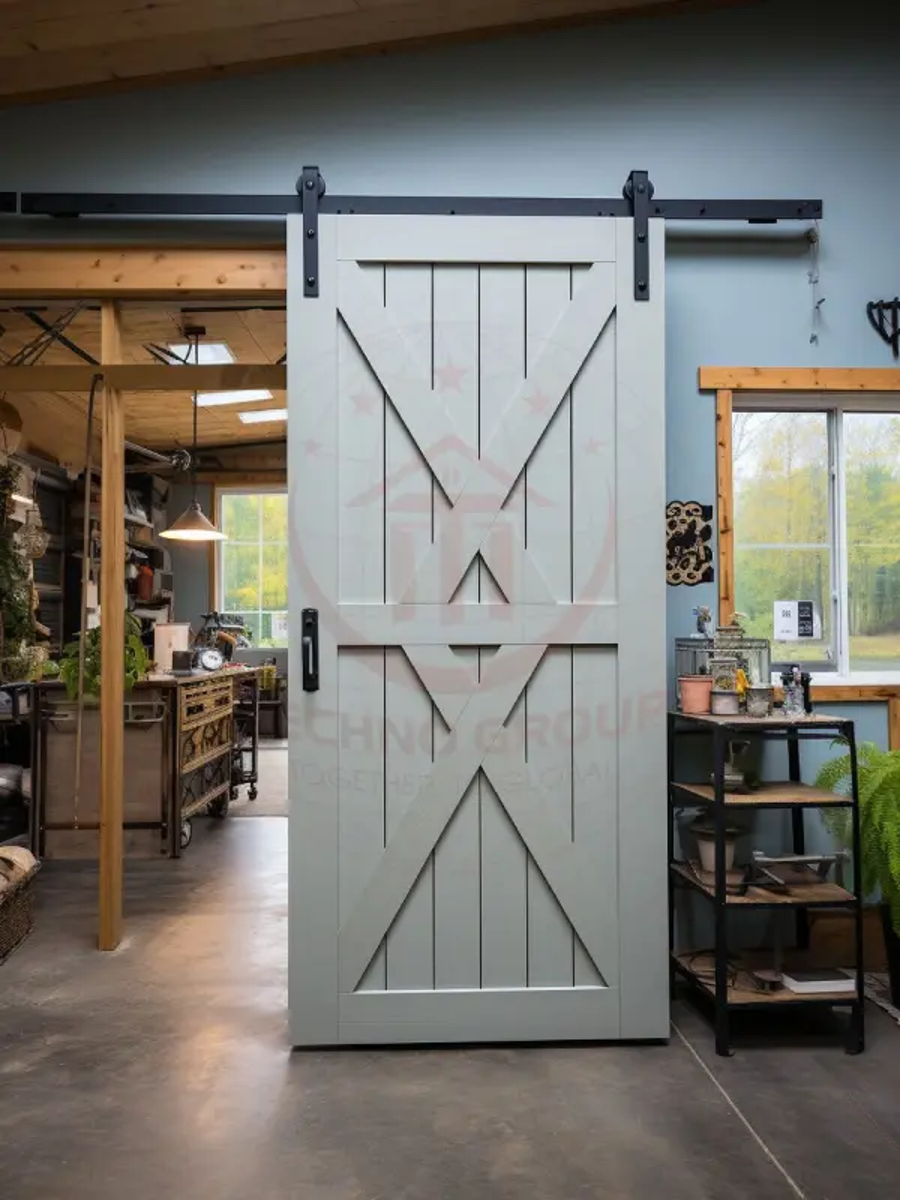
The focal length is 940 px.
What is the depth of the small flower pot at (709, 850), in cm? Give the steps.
Edge pixels: (708, 827), (708, 873)
Physical size ≈ 15.5 cm
Size in pixels = 873 − 827 = 46 px
Depth = focal length × physical size / size in pixels = 940 × 15.5 / 46 = 316.7 cm
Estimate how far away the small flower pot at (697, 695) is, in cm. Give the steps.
Edge pixels: (694, 675), (694, 715)
Physical size ≈ 13.7 cm
Size in pixels = 715 − 675 = 40 px
Depth = focal length × physical size / size in pixels = 940 × 13.7 / 40 = 321.9 cm
